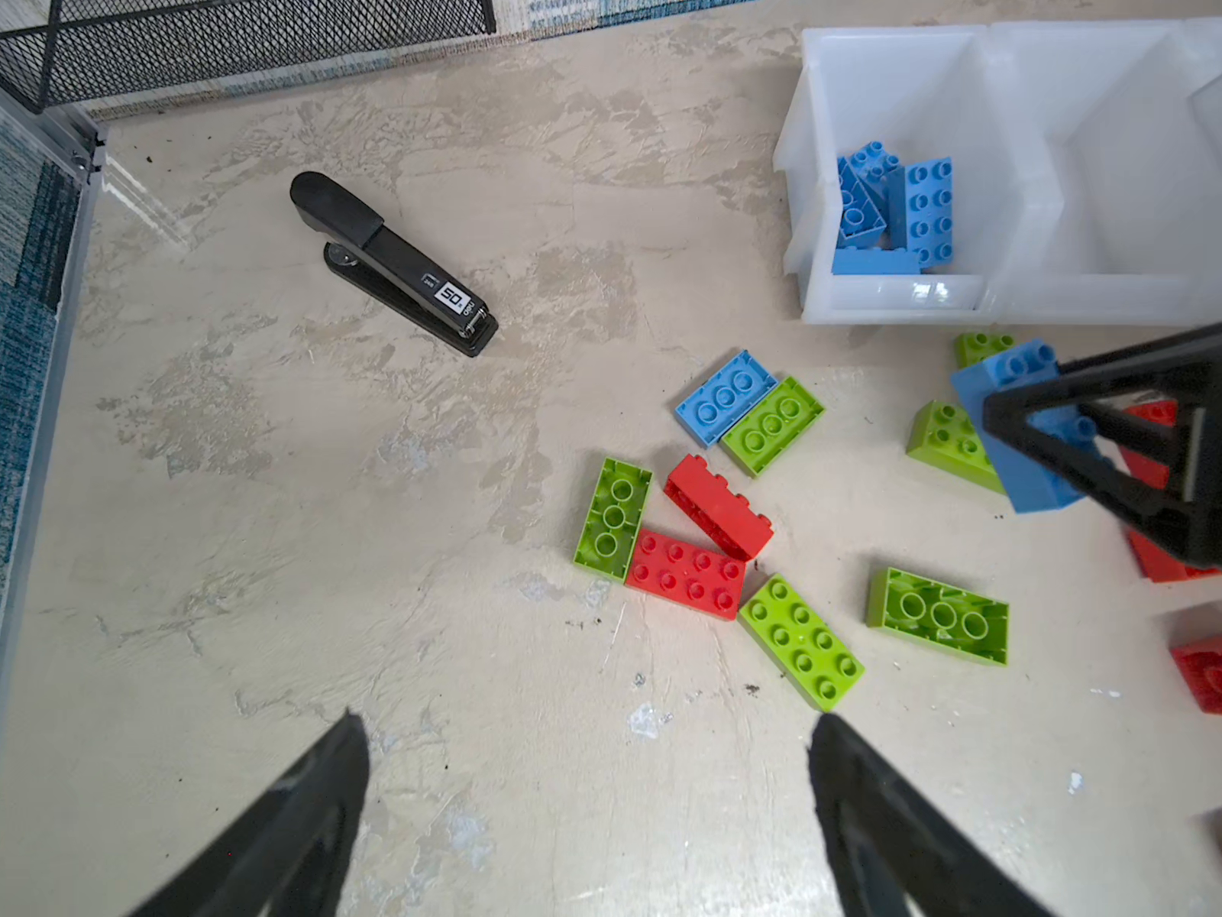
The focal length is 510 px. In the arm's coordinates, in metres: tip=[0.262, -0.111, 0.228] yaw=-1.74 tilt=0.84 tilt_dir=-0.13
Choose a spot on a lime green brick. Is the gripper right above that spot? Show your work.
Lime green brick: at (777, 616)
Spot straight below the gripper: (600, 685)
Gap right in the image ≈ 0.098 m
Gap up in the image ≈ 0.032 m
Image right, in the arm's axes = (cos(yaw), sin(yaw)) = (cos(-1.74), sin(-1.74)) = (-0.168, -0.986)
Image up, in the arm's axes = (-sin(yaw), cos(yaw)) = (0.986, -0.168)
Move = gap right × image right + gap up × image up = 0.098 × (-0.168, -0.986) + 0.032 × (0.986, -0.168) = (0.015, -0.102) m
Target = tip + move = (0.262, -0.111) + (0.015, -0.102) = (0.277, -0.213) m
Distance to move = √(0.015² + (-0.102)²) = 0.103 m
Lined up (within 0.02 m)? 0.103 ≥ 0.02, so no
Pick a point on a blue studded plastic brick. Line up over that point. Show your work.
Blue studded plastic brick: at (741, 383)
Spot straight below the gripper: (600, 685)
Gap right in the image ≈ 0.096 m
Gap up in the image ≈ 0.172 m
Image right, in the arm's axes = (cos(yaw), sin(yaw)) = (cos(-1.74), sin(-1.74)) = (-0.168, -0.986)
Image up, in the arm's axes = (-sin(yaw), cos(yaw)) = (0.986, -0.168)
Move = gap right × image right + gap up × image up = 0.096 × (-0.168, -0.986) + 0.172 × (0.986, -0.168) = (0.153, -0.124) m
Target = tip + move = (0.262, -0.111) + (0.153, -0.124) = (0.415, -0.235) m
Distance to move = √(0.153² + (-0.124)²) = 0.197 m
Already lined up (within 0.02 m)? 0.197 ≥ 0.02, so no
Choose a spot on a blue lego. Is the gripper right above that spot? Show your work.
Blue lego: at (919, 186)
Spot straight below the gripper: (600, 685)
Gap right in the image ≈ 0.216 m
Gap up in the image ≈ 0.283 m
Image right, in the arm's axes = (cos(yaw), sin(yaw)) = (cos(-1.74), sin(-1.74)) = (-0.168, -0.986)
Image up, in the arm's axes = (-sin(yaw), cos(yaw)) = (0.986, -0.168)
Move = gap right × image right + gap up × image up = 0.216 × (-0.168, -0.986) + 0.283 × (0.986, -0.168) = (0.243, -0.261) m
Target = tip + move = (0.262, -0.111) + (0.243, -0.261) = (0.505, -0.372) m
Distance to move = √(0.243² + (-0.261)²) = 0.357 m
Lined up (within 0.02 m)? 0.357 ≥ 0.02, so no
